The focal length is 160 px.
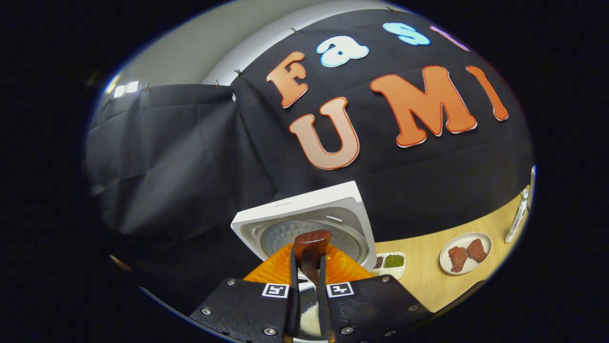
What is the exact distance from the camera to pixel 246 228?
23.0 centimetres

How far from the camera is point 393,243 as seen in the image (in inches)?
19.58

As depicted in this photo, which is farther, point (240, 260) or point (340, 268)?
point (240, 260)

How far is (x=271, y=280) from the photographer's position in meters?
0.07

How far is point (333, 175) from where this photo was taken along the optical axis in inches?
26.78

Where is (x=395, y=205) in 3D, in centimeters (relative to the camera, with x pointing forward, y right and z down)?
(54.9, 37.5, 14.0)

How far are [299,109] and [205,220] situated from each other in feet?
2.37

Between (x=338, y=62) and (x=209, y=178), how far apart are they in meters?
0.84

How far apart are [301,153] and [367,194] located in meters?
0.38

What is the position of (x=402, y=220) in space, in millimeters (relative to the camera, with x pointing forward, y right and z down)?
(546, 423, 226)

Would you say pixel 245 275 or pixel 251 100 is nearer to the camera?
pixel 245 275

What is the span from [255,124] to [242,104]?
246 millimetres

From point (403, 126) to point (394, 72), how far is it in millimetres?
246

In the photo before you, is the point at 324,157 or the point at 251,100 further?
the point at 251,100

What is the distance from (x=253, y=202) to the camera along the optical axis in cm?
75.5

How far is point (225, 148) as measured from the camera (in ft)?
2.50

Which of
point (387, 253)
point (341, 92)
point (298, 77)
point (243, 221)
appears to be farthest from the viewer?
point (298, 77)

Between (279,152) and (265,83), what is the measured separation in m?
0.49

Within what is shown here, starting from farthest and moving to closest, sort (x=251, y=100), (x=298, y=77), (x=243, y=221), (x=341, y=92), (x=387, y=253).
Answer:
1. (x=251, y=100)
2. (x=298, y=77)
3. (x=341, y=92)
4. (x=387, y=253)
5. (x=243, y=221)

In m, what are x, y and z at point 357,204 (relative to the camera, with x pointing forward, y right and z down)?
(0.168, 0.060, 0.038)

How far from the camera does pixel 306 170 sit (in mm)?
763

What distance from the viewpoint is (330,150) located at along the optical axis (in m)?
0.65

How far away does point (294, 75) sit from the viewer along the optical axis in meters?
0.60
